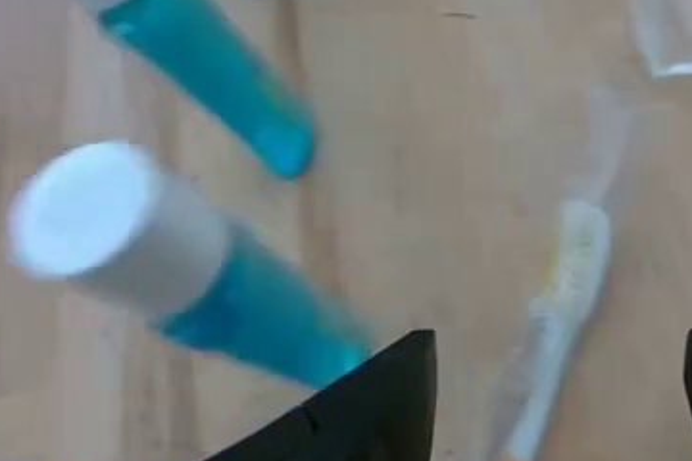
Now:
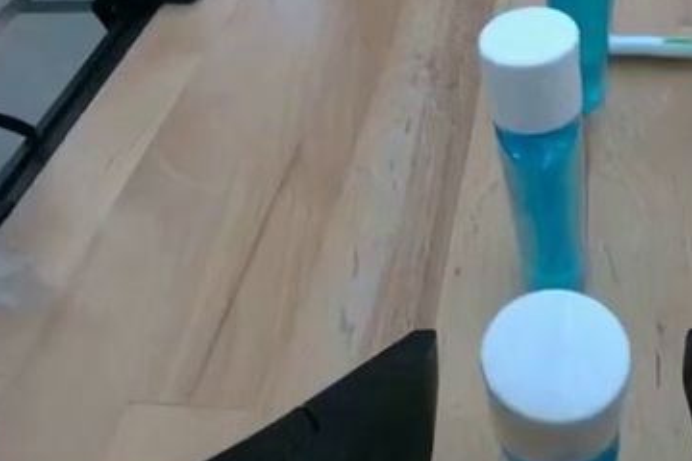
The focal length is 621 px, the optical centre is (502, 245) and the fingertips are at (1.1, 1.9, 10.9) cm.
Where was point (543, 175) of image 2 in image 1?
[161, 34]
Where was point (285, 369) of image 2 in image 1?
[61, 343]
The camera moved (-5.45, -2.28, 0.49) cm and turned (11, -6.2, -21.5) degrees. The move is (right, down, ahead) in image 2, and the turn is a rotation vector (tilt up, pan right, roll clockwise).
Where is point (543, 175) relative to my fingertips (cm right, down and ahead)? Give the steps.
Match in image 1: (161, 34)
Lens distortion: small
Without the rotation = (161, 34) rotated by (-11, 6.2, 21.5) degrees = (328, 78)
Shift in x = 328 - 543 = -215 px
Pixels from centre = 328 - 502 = -174 px
Depth = (focal length * move right - pixels from centre * move ahead) / shift = (621 * (-5.45) - (-174) * 0.49) / (-215) = (-3384.45 - (-85.26)) / (-215) = -3299.19 / (-215) = 15.3 cm
Right of the camera = (x - centre x) * depth / focal length = (543 - 502) * 15.3 / 621 = 1.0 cm
Down from the camera = (y - centre y) * depth / focal length = (175 - 245) * 15.3 / 621 = -1.7 cm
From the fingertips = (right, down, depth) - fingertips = (1.0, -1.7, 15.3) - (1.1, 1.9, 10.9) = (-0.1, -3.6, 4.4) cm
Would the fingertips close on that exact spot? no
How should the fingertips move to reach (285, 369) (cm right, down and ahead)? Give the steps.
Match in image 1: (61, 343)
Lens distortion: small
Without the rotation = (61, 343) rotated by (-11, 6.2, 21.5) degrees = (119, 304)
Shift in x = 119 - 285 = -166 px
Pixels from centre = 119 - 502 = -383 px
Depth = (focal length * move right - pixels from centre * move ahead) / shift = (621 * (-5.45) - (-383) * 0.49) / (-166) = (-3384.45 - (-187.67)) / (-166) = -3196.78 / (-166) = 19.3 cm
Right of the camera = (x - centre x) * depth / focal length = (285 - 502) * 19.3 / 621 = -6.7 cm
Down from the camera = (y - centre y) * depth / focal length = (369 - 245) * 19.3 / 621 = 3.9 cm
From the fingertips = (right, down, depth) - fingertips = (-6.7, 3.9, 19.3) - (1.1, 1.9, 10.9) = (-7.8, 2.0, 8.4) cm
Would the fingertips close on that exact spot? no
